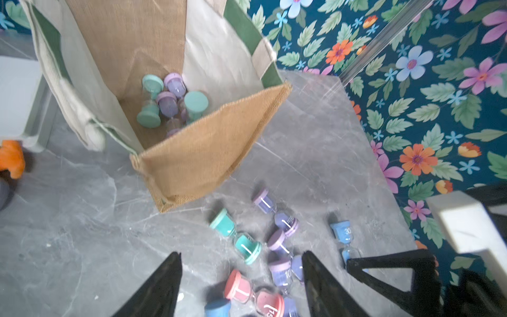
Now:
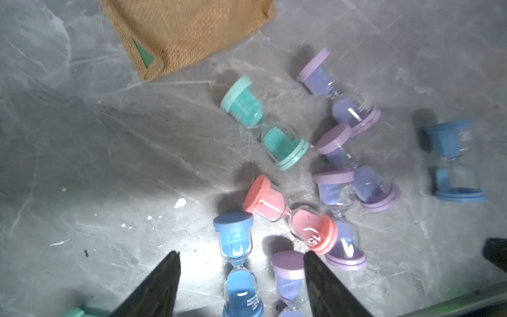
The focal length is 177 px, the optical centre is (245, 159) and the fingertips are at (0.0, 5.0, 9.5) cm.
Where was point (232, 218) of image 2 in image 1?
[216, 304]
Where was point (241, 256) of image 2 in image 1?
out of view
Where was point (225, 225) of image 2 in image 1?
[212, 311]
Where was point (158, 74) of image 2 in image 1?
[170, 207]
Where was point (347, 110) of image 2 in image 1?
[282, 221]
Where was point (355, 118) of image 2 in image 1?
[287, 225]
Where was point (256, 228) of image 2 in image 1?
[233, 310]
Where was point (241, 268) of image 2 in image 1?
out of view
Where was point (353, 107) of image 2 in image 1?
[285, 218]
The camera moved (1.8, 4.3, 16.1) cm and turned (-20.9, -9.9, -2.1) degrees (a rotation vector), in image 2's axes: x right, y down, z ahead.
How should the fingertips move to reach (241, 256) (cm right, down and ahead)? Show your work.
Same point in image 1: out of view, so can't triangulate
Estimated depth ≈ 18.7 cm
Right of the camera ≈ -0.4 cm
Down from the camera ≈ 9.6 cm
Offset = (right, down, depth) - fingertips = (-0.4, 9.6, 18.7) - (0.0, 5.0, 9.5) = (-0.4, 4.6, 9.2) cm
Is that point where the fingertips would close? no
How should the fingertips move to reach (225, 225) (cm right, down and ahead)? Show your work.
Same point in image 1: (212, 311)
Lens distortion: small, but non-square pixels can throw off triangulation
Estimated depth ≈ 17.9 cm
Right of the camera ≈ -2.1 cm
Down from the camera ≈ 6.3 cm
Offset = (right, down, depth) - fingertips = (-2.1, 6.3, 17.9) - (0.0, 5.0, 9.5) = (-2.1, 1.3, 8.4) cm
Is that point where the fingertips would close? no
